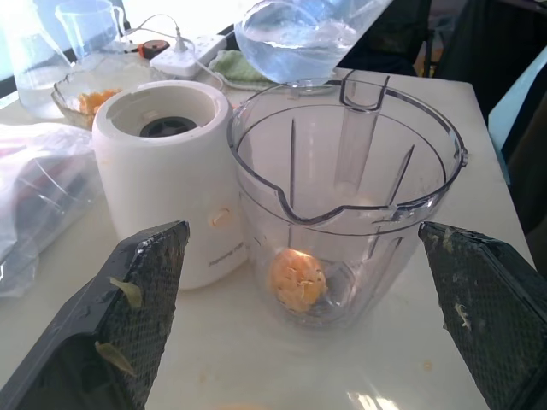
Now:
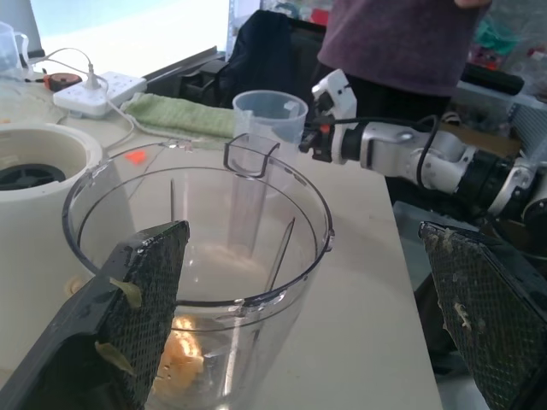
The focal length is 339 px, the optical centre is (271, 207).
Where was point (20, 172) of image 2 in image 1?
[162, 125]
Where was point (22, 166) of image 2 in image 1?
[162, 120]
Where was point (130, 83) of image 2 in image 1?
[212, 42]
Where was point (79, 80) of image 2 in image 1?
[168, 45]
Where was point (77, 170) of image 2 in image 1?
[210, 117]
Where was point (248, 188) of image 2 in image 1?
[364, 121]
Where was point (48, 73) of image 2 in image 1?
[138, 43]
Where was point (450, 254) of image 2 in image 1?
on the gripper
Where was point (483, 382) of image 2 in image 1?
on the gripper
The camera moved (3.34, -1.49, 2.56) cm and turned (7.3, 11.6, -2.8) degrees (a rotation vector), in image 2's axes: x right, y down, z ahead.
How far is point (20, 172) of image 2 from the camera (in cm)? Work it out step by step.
Same point in image 1: (162, 125)
Lens distortion: small
With the camera's turn undone = (162, 125) rotated by (-7.3, -11.6, 2.8) degrees = (87, 157)
Shift in x = 87 - 20 = 67 px
Pixels from centre = 87 - 271 = -184 px
Depth = (focal length · move right - pixels from centre · move ahead) / shift = (339 · 3.34 - (-184) · 2.56) / 67 = (1132.26 - (-471.04)) / 67 = 1603.3 / 67 = 23.9 cm
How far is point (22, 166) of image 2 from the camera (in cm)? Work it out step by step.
Same point in image 1: (162, 120)
Lens distortion: small
With the camera's turn undone = (162, 120) rotated by (-7.3, -11.6, 2.8) degrees = (88, 152)
Shift in x = 88 - 22 = 66 px
Pixels from centre = 88 - 271 = -183 px
Depth = (focal length · move right - pixels from centre · move ahead) / shift = (339 · 3.34 - (-183) · 2.56) / 66 = (1132.26 - (-468.48)) / 66 = 1600.74 / 66 = 24.3 cm
